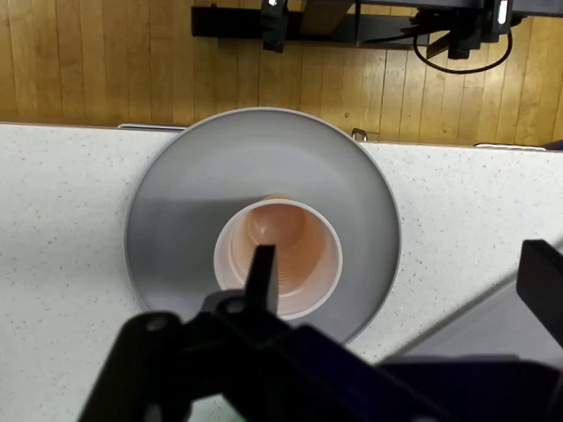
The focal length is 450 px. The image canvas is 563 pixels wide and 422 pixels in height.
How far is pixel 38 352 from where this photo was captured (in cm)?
47.5

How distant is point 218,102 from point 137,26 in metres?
0.281

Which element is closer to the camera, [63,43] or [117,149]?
[117,149]

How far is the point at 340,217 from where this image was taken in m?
0.448

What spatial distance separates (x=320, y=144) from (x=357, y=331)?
19.3cm

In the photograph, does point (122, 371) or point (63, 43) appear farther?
point (63, 43)

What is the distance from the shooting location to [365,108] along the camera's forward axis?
1309mm

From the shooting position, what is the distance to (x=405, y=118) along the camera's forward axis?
1319 millimetres

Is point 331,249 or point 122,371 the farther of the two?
point 331,249

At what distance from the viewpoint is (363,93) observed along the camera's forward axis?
129.9cm

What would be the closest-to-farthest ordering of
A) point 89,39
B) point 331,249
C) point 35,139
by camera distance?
point 331,249 < point 35,139 < point 89,39

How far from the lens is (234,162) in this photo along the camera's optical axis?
437 mm

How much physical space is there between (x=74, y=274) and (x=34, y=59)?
1020mm

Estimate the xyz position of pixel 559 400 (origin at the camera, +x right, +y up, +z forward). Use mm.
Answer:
(46, -31, 71)

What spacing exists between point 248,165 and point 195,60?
36.31 inches

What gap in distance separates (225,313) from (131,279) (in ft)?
1.168

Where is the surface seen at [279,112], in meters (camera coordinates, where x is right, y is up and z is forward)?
(-0.001, 0.093, 0.426)

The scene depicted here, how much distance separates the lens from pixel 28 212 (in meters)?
0.444

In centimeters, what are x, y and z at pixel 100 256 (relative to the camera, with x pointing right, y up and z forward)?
(-17.6, -4.4, 45.5)

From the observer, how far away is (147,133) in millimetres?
432

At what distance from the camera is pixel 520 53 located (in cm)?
128.6

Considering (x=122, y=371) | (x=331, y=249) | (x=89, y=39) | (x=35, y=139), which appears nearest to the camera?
(x=122, y=371)

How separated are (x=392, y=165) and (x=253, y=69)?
91.9cm
